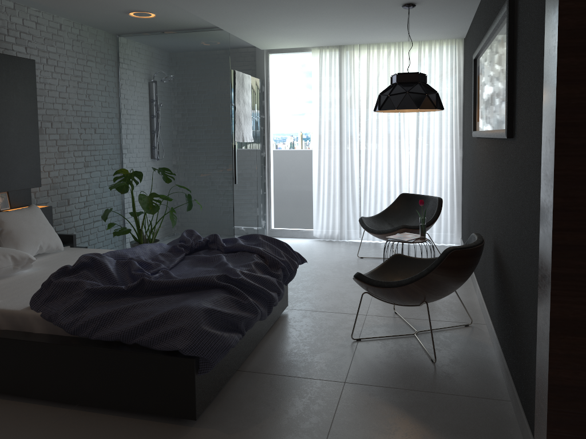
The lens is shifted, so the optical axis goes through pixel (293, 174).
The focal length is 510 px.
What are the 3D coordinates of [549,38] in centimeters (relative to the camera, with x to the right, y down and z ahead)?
(51, -27, 100)

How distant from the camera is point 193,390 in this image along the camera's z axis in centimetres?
236

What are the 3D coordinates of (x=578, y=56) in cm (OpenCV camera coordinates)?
(52, -22, 93)

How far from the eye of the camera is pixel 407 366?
9.74 ft

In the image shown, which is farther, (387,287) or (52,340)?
(387,287)

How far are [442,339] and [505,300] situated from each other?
2.23 feet

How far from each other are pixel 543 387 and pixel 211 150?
4927mm

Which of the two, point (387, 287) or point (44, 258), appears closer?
point (387, 287)

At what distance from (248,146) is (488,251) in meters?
3.29

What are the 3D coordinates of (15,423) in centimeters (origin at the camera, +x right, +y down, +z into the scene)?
(-133, 119, 242)

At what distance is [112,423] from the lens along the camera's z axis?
7.90 feet

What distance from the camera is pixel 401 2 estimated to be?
426 cm

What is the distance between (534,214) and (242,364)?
1864mm

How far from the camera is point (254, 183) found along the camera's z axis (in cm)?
638

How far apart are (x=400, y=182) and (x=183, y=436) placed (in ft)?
14.8

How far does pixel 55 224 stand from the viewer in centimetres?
491

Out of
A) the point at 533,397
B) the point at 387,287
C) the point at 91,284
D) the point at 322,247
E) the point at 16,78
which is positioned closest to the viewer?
the point at 533,397

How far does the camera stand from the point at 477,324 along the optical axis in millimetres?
3606

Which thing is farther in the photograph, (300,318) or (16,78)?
(16,78)

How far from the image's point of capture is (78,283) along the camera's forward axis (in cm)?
275

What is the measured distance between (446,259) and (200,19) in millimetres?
3503

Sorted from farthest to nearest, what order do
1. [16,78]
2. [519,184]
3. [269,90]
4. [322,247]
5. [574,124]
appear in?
[269,90]
[322,247]
[16,78]
[519,184]
[574,124]

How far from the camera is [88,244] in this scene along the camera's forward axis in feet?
17.7
